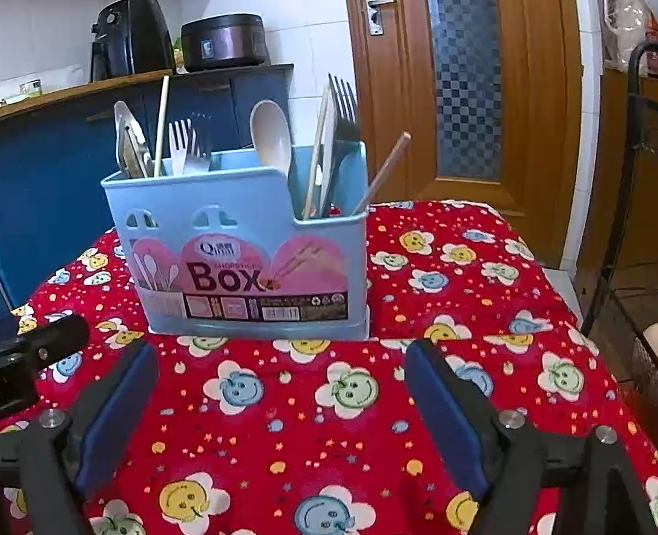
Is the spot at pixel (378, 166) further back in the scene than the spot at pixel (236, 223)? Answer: yes
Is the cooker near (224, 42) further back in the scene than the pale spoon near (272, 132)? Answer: yes
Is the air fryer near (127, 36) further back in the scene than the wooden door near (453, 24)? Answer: no
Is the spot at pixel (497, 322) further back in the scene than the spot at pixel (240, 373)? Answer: yes
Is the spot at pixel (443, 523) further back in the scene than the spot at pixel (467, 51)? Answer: no
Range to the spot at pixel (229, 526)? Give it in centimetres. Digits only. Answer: 15.0
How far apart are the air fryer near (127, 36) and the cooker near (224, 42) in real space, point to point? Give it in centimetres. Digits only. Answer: 37.2
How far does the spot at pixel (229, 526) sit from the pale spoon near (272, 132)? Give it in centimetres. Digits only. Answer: 25.3
